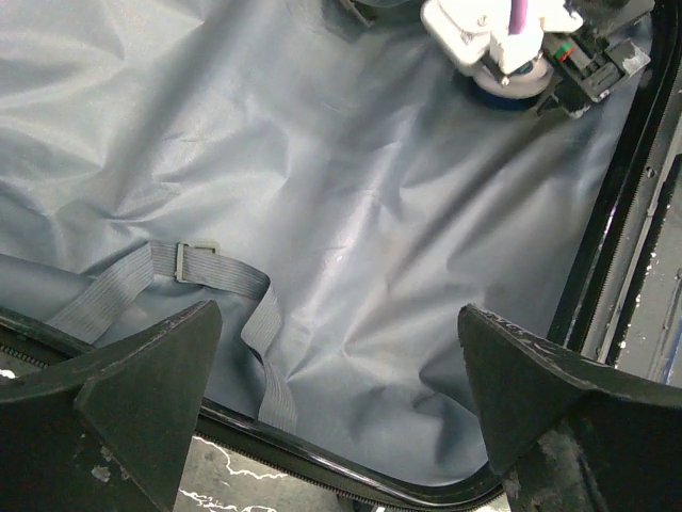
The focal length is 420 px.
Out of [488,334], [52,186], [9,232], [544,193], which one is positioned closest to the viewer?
[488,334]

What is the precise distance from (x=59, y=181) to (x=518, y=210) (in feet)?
1.06

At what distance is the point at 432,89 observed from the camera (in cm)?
33.9

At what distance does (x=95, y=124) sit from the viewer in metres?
0.28

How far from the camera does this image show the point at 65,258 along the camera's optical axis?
0.828 ft

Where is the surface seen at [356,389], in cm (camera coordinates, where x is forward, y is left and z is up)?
(29.7, -1.0, -9.3)

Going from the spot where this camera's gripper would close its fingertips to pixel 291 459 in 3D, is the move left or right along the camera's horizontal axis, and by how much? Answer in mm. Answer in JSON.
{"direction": "left", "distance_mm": 22}

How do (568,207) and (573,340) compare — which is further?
(568,207)

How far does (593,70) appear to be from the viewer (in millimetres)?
241

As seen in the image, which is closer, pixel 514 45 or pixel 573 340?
pixel 514 45

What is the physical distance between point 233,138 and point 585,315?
0.26 meters

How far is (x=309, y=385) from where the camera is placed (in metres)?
0.28

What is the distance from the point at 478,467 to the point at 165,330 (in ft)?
0.68

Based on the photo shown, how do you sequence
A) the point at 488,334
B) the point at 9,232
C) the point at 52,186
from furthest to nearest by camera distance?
the point at 52,186
the point at 9,232
the point at 488,334

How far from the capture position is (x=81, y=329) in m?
0.20

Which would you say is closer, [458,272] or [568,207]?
[568,207]

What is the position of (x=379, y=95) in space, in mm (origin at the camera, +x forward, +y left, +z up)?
(330, -30, 131)

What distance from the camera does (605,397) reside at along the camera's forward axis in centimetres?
6.8

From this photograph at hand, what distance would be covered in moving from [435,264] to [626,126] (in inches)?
6.42

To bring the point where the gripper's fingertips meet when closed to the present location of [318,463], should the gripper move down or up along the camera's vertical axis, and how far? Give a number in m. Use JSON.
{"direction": "down", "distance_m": 0.080}

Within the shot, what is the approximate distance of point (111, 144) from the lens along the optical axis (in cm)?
28.4

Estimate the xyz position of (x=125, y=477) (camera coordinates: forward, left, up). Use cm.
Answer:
(8.8, 4.6, -4.6)

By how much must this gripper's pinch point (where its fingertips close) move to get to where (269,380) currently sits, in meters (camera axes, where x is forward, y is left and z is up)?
(0.075, 0.038, -0.046)

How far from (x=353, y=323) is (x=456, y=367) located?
0.08 meters

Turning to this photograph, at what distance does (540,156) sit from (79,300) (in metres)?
0.32

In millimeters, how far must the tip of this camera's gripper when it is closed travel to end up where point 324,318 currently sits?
153

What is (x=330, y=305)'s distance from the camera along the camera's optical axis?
0.994 feet
